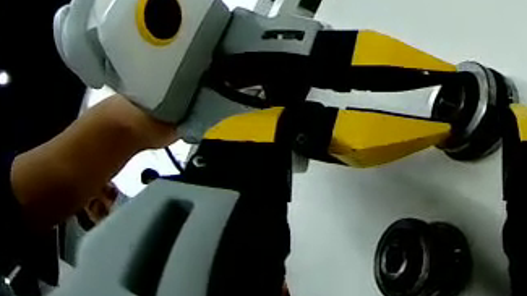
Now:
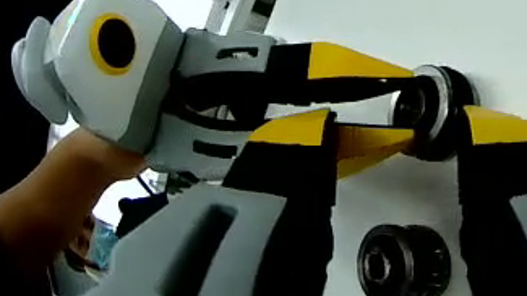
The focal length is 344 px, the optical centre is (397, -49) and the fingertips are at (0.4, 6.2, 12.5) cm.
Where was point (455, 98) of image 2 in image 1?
[497, 96]
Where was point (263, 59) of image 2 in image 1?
[309, 42]
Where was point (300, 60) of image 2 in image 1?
[346, 46]
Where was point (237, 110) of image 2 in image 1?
[273, 91]
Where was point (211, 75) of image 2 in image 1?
[255, 54]
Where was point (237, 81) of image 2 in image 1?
[280, 62]
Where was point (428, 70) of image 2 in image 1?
[471, 66]
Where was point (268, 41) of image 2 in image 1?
[315, 26]
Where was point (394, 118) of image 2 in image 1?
[433, 111]
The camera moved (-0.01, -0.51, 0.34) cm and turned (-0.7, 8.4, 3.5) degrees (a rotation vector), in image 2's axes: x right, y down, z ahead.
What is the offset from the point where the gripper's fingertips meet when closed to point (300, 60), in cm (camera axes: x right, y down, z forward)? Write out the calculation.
Match in image 1: (346, 46)
Lens distortion: too large to triangulate
Estimated depth: about 14.8 cm
Right of the camera: about -4.4 cm
Down from the camera: about 5.1 cm
From the fingertips = (right, down, depth) - fingertips = (-4.4, 5.1, 14.8) - (0.4, 6.2, 12.5) = (-4.8, -1.1, 2.3) cm
Between the fingers? no
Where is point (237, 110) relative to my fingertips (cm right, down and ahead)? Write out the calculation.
Match in image 1: (273, 91)
Lens distortion: too large to triangulate
Estimated depth: about 16.1 cm
Right of the camera: about -8.9 cm
Down from the camera: about 8.9 cm
From the fingertips = (right, down, depth) - fingertips = (-8.9, 8.9, 16.1) - (0.4, 6.2, 12.5) = (-9.3, 2.7, 3.6) cm
Between the fingers? no
